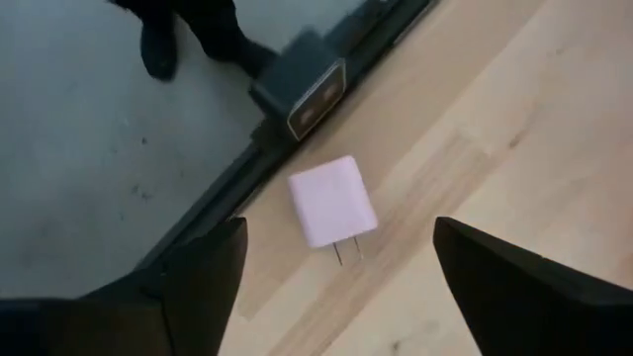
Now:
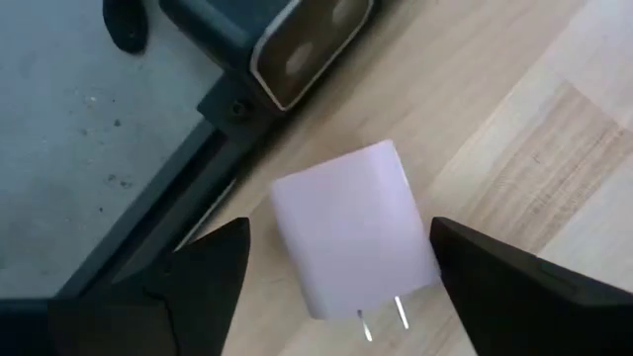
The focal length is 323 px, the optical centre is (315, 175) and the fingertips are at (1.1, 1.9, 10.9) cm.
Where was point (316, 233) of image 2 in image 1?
[313, 203]
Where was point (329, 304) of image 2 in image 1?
[316, 238]
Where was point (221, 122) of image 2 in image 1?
[263, 144]
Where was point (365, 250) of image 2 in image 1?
[338, 211]
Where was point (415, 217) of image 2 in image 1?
[365, 196]
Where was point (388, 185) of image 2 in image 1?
[350, 179]
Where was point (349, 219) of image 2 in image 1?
[330, 196]
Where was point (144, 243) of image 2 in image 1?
[211, 214]
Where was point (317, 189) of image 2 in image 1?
[315, 180]
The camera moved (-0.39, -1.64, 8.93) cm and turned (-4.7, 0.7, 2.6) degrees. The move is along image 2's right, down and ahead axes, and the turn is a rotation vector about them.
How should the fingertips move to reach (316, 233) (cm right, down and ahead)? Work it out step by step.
Match in image 1: (313, 203)
Lens distortion: small
With the camera's turn undone = (313, 203) rotated by (4.7, -0.7, -2.6) degrees = (310, 177)
Shift in y = 177 − 233 = -56 px
Pixels from centre = 177 − 175 = 2 px
Depth = (focal length × move down − pixels from centre × move ahead) ÷ shift = (323 × (-1.64) − 2 × 8.93) ÷ (-56) = (-529.72 − 17.86) ÷ (-56) = -547.58 ÷ (-56) = 9.8 cm
Right of the camera = (x − centre x) × depth ÷ focal length = (316 − 315) × 9.8 ÷ 323 = 0.0 cm
Down from the camera = (y − centre y) × depth ÷ focal length = (233 − 175) × 9.8 ÷ 323 = 1.8 cm
From the fingertips = (right, down, depth) − fingertips = (0.0, 1.8, 9.8) − (1.1, 1.9, 10.9) = (-1.1, -0.1, -1.1) cm
If I closed now, would that point be between the fingertips? yes
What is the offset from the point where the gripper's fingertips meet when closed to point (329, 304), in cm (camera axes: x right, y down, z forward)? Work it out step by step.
Match in image 1: (316, 238)
Lens distortion: small
With the camera's turn undone = (316, 238) rotated by (4.7, -0.7, -2.6) degrees = (314, 211)
Shift in y = 211 − 304 = -93 px
Pixels from centre = 211 − 175 = 36 px
Depth = (focal length × move down − pixels from centre × move ahead) ÷ shift = (323 × (-1.64) − 36 × 8.93) ÷ (-93) = (-529.72 − 321.48) ÷ (-93) = -851.2 ÷ (-93) = 9.2 cm
Right of the camera = (x − centre x) × depth ÷ focal length = (329 − 315) × 9.2 ÷ 323 = 0.4 cm
Down from the camera = (y − centre y) × depth ÷ focal length = (304 − 175) × 9.2 ÷ 323 = 3.7 cm
From the fingertips = (right, down, depth) − fingertips = (0.4, 3.7, 9.2) − (1.1, 1.9, 10.9) = (-0.7, 1.8, -1.7) cm
If I closed now, would that point be between the fingertips? maybe
